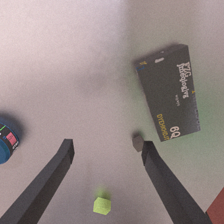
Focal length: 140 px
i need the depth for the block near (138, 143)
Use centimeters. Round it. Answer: About 25 cm from the camera.
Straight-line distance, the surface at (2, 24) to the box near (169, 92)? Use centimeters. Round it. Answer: 23 cm
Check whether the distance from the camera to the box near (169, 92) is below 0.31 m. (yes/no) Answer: yes
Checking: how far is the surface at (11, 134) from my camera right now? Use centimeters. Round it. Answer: It's 25 cm away.
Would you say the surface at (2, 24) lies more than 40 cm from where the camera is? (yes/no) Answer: no
